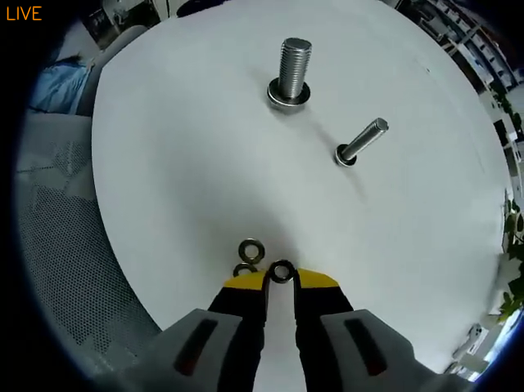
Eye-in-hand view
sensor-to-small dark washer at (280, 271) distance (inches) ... 4.8
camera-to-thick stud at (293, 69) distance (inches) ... 3.7
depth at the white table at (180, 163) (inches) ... 5.1
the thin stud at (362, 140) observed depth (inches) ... 4.0
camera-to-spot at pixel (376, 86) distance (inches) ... 6.1
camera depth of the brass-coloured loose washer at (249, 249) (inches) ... 4.9
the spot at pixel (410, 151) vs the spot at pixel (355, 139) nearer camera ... spot at pixel (355, 139)
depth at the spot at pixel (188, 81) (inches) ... 5.7
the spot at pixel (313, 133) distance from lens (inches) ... 5.5
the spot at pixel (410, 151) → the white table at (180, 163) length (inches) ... 9.2
